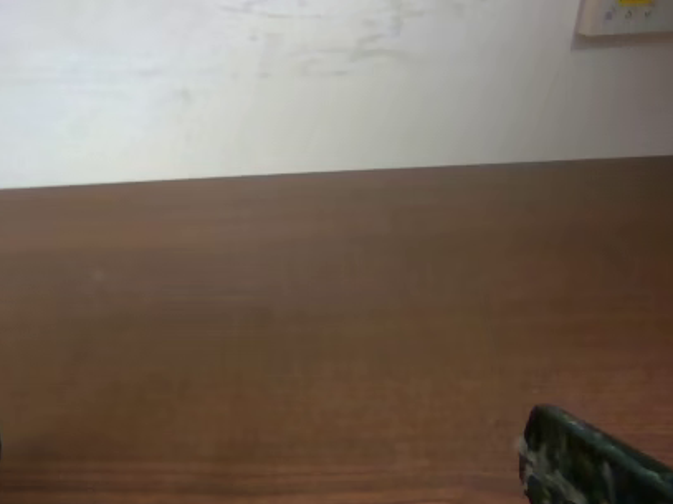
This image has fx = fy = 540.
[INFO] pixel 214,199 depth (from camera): 56.7 cm
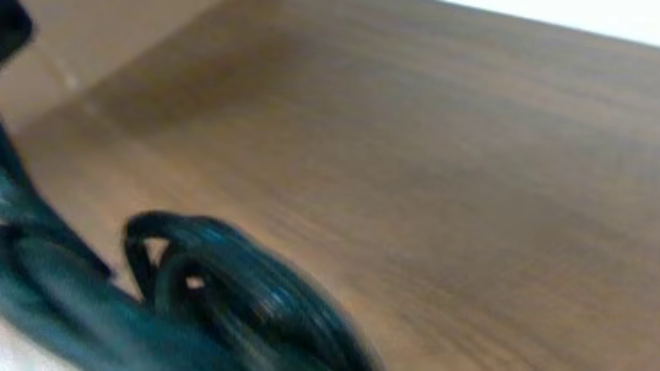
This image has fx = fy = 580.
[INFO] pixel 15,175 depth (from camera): 11.8 cm
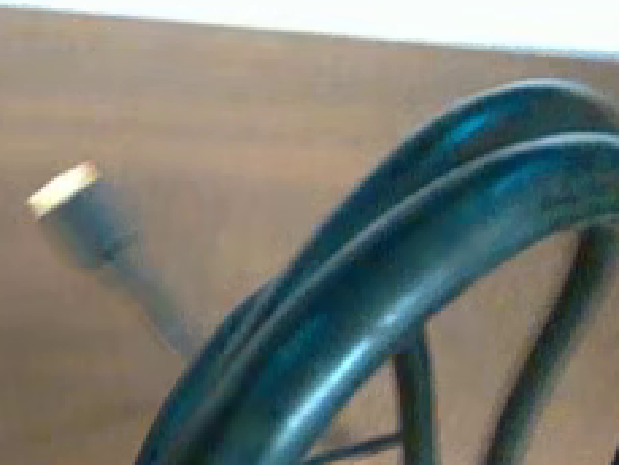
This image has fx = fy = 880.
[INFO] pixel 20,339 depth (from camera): 45.6 cm
